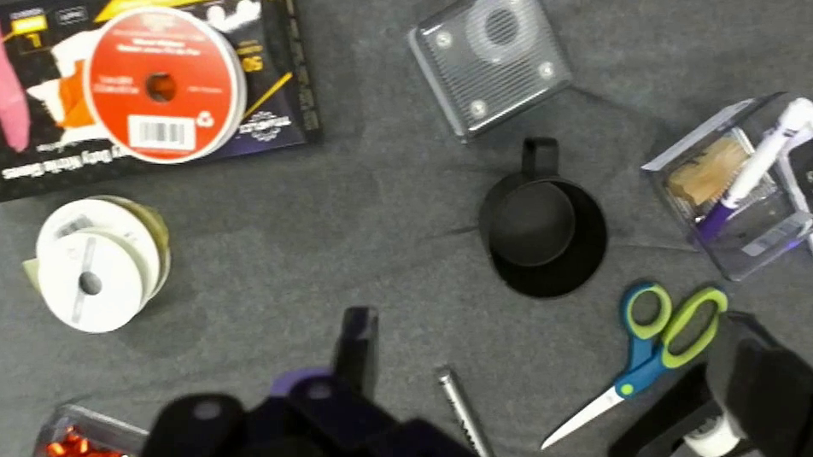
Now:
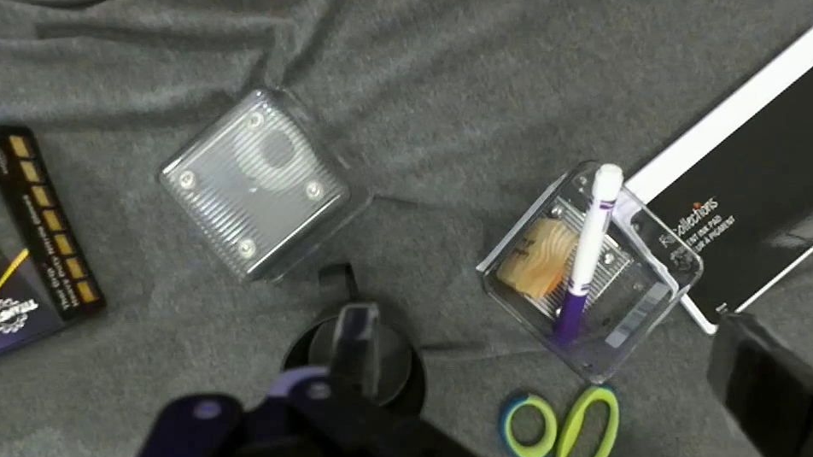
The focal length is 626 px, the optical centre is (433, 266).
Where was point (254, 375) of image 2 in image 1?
[430, 220]
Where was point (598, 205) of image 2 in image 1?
[781, 132]
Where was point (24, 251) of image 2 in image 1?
[288, 74]
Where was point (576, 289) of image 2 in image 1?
[729, 201]
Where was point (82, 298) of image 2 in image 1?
[313, 124]
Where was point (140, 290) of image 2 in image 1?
[352, 128]
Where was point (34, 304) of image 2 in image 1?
[287, 121]
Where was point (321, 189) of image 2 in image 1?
[553, 71]
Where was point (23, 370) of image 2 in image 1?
[243, 175]
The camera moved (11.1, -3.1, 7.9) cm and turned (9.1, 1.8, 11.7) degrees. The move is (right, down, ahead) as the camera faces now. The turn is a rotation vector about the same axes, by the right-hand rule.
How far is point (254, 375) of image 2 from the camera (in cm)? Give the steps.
In image 1: (430, 220)
Lens distortion: small
Corrected for the turn = (430, 220) rotated by (-9.1, -1.8, -11.7) degrees = (411, 323)
Disparity in x = 411 - 254 = 157 px
Pixels from centre = 411 - 433 = -22 px
Depth = (focal length · move right - pixels from centre · move ahead) / disparity = (626 · 11.1 - (-22) · 7.9) / 157 = (6948.6 - (-173.8)) / 157 = 7122.4 / 157 = 45.4 cm
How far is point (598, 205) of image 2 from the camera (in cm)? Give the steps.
In image 1: (781, 132)
Lens distortion: small
Corrected for the turn = (781, 132) rotated by (-9.1, -1.8, -11.7) degrees = (723, 172)
Disparity in x = 723 - 598 = 125 px
Pixels from centre = 723 - 433 = 290 px
Depth = (focal length · move right - pixels from centre · move ahead) / disparity = (626 · 11.1 - 290 · 7.9) / 125 = (6948.6 - 2291) / 125 = 4657.6 / 125 = 37.3 cm
